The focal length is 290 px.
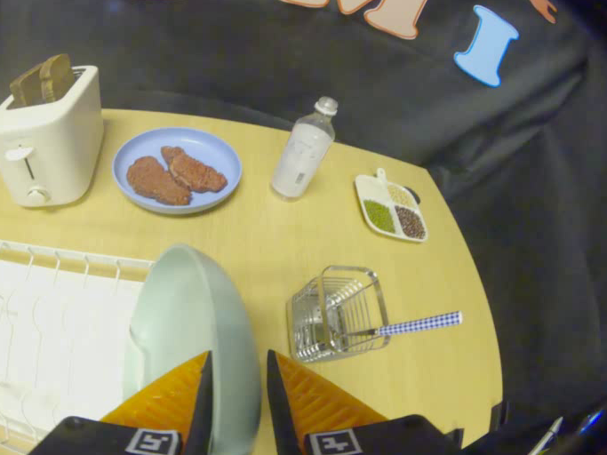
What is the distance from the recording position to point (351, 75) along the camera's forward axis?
24.98 inches

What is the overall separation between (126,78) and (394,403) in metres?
0.949

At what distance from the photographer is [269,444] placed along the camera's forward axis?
241 mm

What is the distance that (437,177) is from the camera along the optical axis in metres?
0.875

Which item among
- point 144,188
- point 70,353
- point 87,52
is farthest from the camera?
point 87,52

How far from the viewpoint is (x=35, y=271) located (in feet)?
0.803

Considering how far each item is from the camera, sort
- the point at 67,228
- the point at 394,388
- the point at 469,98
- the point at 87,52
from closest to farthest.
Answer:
the point at 67,228 → the point at 394,388 → the point at 87,52 → the point at 469,98

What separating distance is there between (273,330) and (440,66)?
2.624 ft

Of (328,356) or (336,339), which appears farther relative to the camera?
(336,339)

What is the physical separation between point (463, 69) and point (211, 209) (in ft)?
2.528

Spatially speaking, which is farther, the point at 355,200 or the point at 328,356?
the point at 355,200

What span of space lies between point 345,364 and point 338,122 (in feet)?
2.216

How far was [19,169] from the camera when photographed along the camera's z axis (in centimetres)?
23.2

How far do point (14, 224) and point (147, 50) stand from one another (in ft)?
1.766

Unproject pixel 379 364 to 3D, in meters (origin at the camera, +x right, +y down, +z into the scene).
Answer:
(0.116, 0.216, 0.358)

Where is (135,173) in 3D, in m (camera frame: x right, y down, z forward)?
(-0.258, -0.102, 0.393)

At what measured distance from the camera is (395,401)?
12.93 inches

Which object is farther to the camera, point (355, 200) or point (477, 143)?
point (477, 143)

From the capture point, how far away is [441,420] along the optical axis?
0.326 meters

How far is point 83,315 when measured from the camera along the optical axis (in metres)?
0.246

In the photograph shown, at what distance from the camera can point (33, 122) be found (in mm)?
206

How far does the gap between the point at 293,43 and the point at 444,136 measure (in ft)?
1.670

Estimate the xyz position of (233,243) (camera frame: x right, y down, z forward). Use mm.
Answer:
(-98, 25, 398)
